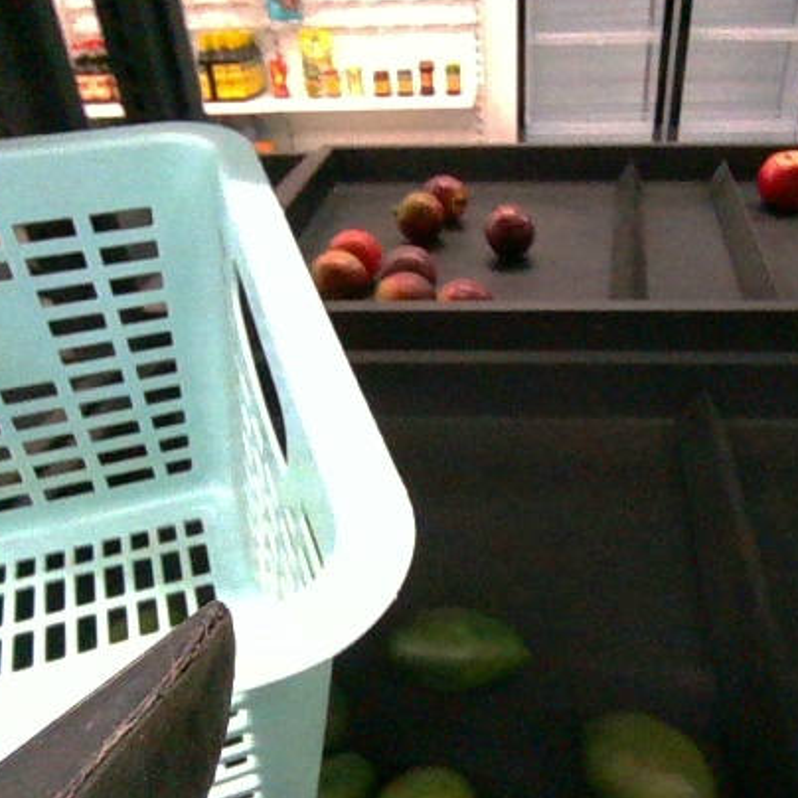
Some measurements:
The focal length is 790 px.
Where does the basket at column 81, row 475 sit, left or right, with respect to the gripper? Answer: left
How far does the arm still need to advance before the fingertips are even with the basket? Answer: 10.5 inches
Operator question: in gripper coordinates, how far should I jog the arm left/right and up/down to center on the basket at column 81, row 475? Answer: left: 8.6 inches; down: 5.4 inches
